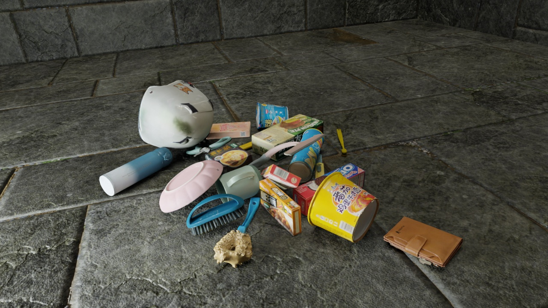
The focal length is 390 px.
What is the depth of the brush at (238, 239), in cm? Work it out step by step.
Opposite edges: (259, 198), (214, 258)
Physical size parallel to the image plane: about 17.4 cm
Apparent size = sqrt((259 - 214)^2 + (258 - 198)^2) = 75 px
Depth = focal length * physical size / apparent size = 390 * 17.4 / 75 = 90.5 cm
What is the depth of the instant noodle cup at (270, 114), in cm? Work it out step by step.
Opposite edges: (255, 116), (288, 116)
Physical size parallel to the image plane: about 12.0 cm
Apparent size = 288 - 255 = 33 px
Depth = focal length * physical size / apparent size = 390 * 12.0 / 33 = 141.8 cm
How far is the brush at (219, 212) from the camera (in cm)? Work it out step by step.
Opposite edges: (186, 225), (243, 199)
Physical size parallel to the image plane: about 14.4 cm
Apparent size = sqrt((243 - 186)^2 + (225 - 199)^2) = 63 px
Depth = focal length * physical size / apparent size = 390 * 14.4 / 63 = 89.1 cm
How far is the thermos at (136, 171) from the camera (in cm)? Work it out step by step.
Opposite edges: (102, 188), (171, 153)
Physical size parallel to the image plane: about 22.9 cm
Apparent size = sqrt((171 - 102)^2 + (188 - 153)^2) = 77 px
Depth = focal length * physical size / apparent size = 390 * 22.9 / 77 = 116.0 cm
